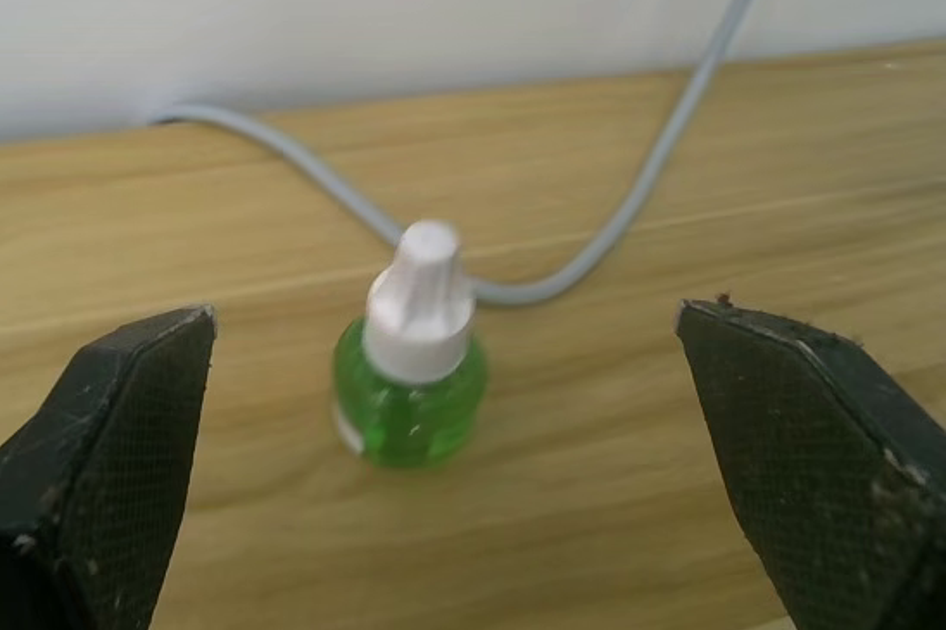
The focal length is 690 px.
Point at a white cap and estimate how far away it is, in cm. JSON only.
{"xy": [422, 297], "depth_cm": 13.6}
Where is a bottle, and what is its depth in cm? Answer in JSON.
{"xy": [406, 361], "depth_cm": 14.4}
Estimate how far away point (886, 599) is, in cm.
6.2
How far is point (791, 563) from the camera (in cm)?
7.4
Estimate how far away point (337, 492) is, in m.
0.163
